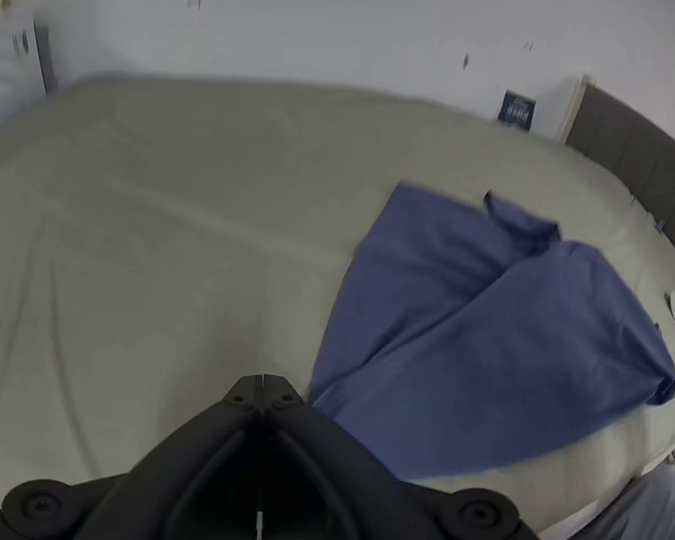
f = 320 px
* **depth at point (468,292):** 34.4 cm
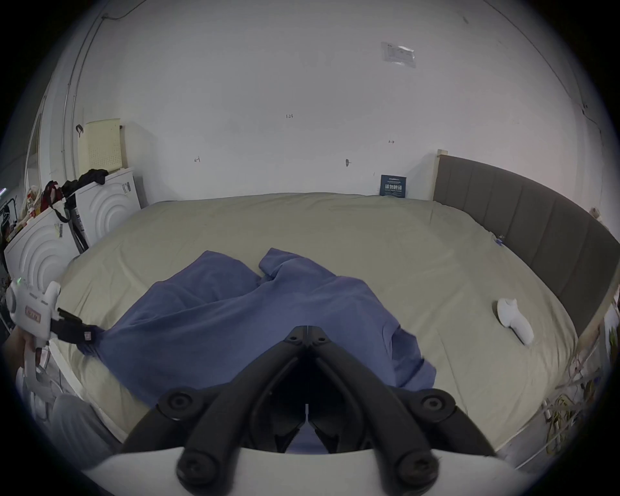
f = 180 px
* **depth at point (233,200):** 93.8 cm
